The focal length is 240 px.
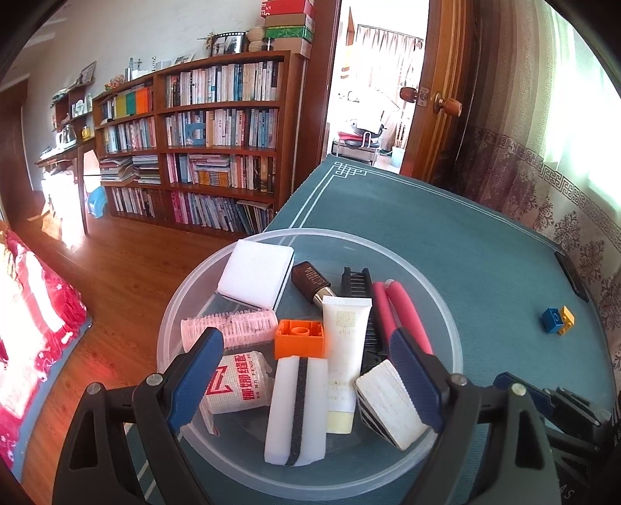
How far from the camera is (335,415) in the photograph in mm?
121

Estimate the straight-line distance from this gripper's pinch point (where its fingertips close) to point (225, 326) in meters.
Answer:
0.058

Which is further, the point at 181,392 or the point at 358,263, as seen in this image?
the point at 358,263

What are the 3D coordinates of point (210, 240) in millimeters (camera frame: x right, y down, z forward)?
(-605, -161, 1428)

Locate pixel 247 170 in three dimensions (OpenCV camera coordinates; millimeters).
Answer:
(-314, -514, 1188)

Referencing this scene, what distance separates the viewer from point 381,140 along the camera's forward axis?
3055mm

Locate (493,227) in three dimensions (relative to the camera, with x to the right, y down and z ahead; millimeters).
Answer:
(391, -79, 377)

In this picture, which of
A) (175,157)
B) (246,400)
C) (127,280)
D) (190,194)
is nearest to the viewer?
(246,400)

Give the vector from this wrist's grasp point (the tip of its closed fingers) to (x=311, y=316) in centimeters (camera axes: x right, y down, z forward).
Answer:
(0.5, 0.8, 6.7)

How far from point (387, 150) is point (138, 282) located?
142.94 inches

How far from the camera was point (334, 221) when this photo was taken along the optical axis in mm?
317

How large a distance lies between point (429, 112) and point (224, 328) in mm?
661

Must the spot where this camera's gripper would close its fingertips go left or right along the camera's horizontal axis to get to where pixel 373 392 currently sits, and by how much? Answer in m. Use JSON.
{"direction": "right", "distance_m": 0.041}

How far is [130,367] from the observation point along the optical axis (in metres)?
0.742

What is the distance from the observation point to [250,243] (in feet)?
0.644

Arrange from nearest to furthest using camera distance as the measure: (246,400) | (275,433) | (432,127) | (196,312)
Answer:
(275,433)
(246,400)
(196,312)
(432,127)

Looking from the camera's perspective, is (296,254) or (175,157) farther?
(175,157)

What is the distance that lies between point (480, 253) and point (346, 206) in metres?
0.231

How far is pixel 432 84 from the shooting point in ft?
1.320

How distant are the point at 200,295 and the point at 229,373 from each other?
3.36 inches

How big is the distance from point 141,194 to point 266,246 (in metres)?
1.772

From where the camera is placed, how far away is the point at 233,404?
0.115 metres

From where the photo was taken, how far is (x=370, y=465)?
4.33 inches

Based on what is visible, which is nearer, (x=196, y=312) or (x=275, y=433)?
(x=275, y=433)

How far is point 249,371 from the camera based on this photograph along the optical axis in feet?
0.403

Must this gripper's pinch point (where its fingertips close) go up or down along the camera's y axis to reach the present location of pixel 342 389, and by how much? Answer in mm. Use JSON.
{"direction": "down", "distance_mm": 40}

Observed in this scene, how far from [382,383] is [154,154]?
5.425 feet
